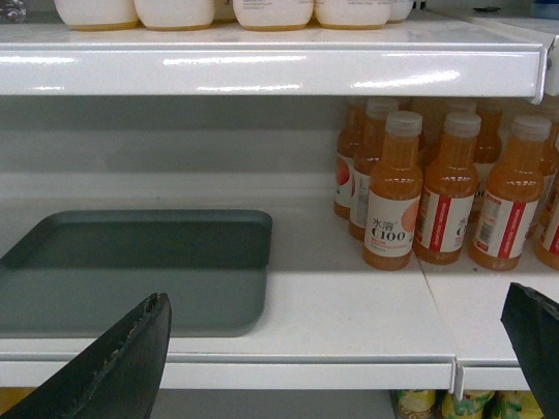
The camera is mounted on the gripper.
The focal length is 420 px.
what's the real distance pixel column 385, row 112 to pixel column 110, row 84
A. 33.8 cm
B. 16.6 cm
A

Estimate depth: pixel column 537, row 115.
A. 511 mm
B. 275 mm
A

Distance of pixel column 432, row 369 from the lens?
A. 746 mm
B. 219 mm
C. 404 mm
C

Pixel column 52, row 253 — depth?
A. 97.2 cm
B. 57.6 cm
B

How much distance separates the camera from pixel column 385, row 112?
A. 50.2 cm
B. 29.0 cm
A

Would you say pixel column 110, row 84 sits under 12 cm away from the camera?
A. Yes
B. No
B

